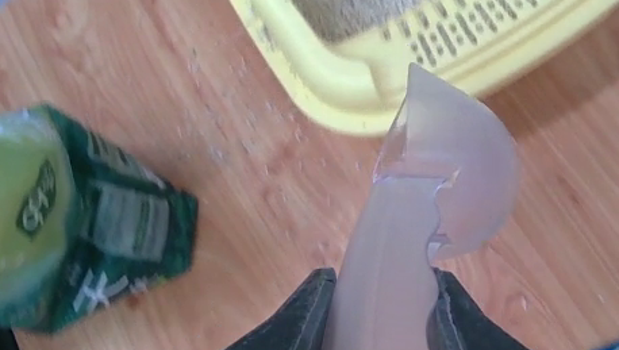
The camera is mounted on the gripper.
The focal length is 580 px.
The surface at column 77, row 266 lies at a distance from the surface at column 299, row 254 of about 153 millimeters.
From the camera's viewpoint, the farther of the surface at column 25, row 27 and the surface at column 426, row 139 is the surface at column 25, row 27.
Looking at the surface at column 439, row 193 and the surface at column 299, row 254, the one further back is the surface at column 299, row 254.
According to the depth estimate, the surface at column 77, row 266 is 411 millimeters from the camera.
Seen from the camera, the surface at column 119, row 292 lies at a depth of 440 millimeters.
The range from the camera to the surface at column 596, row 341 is 349 millimeters.
